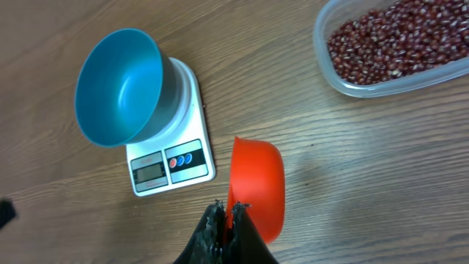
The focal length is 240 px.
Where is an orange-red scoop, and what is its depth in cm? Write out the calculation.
Location: (256, 190)
Edge pixels: (229, 188), (284, 193)
Size in the image = sqrt((284 - 229)^2 + (193 - 188)^2) = 55 px
Real size: about 2.9 cm
Depth = focal length * real size / size in the image = 240 * 2.9 / 55 = 12.7 cm
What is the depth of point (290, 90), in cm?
33.2
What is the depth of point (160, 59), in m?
0.297
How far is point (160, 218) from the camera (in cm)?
38.7
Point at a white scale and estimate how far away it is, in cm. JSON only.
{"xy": [170, 160], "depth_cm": 37.2}
